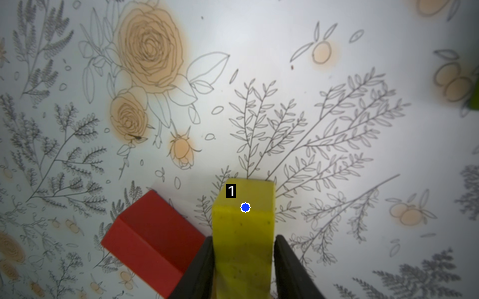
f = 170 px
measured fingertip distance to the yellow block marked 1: 3 cm
